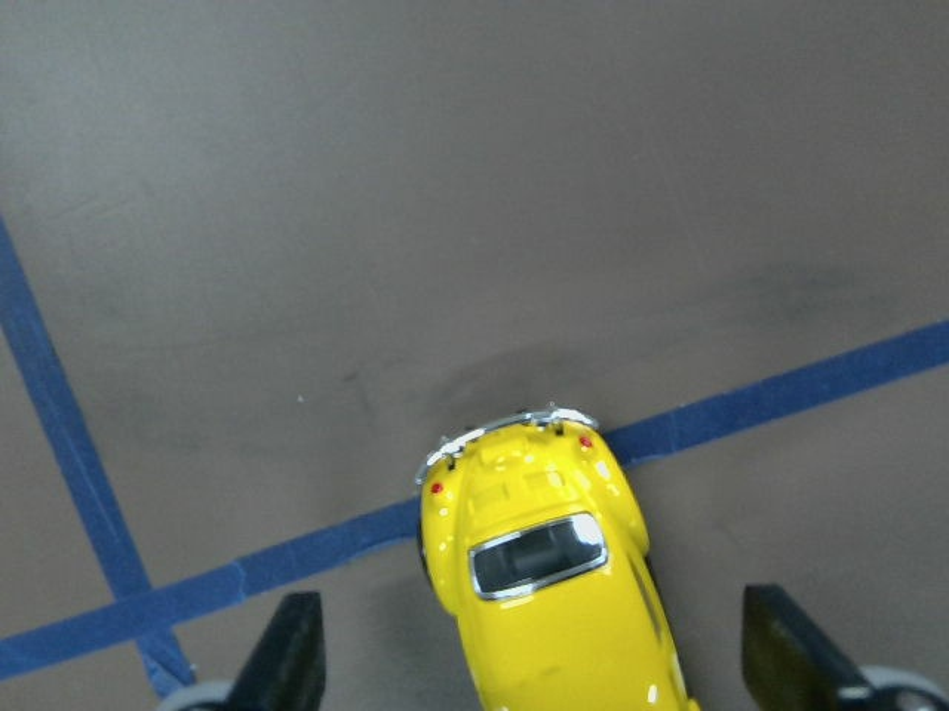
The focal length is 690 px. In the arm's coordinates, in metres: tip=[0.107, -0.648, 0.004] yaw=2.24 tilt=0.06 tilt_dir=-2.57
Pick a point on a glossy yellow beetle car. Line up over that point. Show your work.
Glossy yellow beetle car: at (549, 608)
Where the gripper would land: (528, 603)
Gap right in the image ≈ 0.002 m
Gap up in the image ≈ 0.012 m
Image right, in the arm's axes = (cos(yaw), sin(yaw)) = (cos(2.24), sin(2.24)) = (-0.620, 0.784)
Image up, in the arm's axes = (-sin(yaw), cos(yaw)) = (-0.784, -0.620)
Move = gap right × image right + gap up × image up = 0.002 × (-0.620, 0.784) + 0.012 × (-0.784, -0.620) = (-0.011, -0.006) m
Target = tip + move = (0.107, -0.648) + (-0.011, -0.006) = (0.096, -0.654) m
Distance to move = √((-0.011)² + (-0.006)²) = 0.013 m
Lined up already (within 0.02 m)? 0.013 < 0.02, so yes
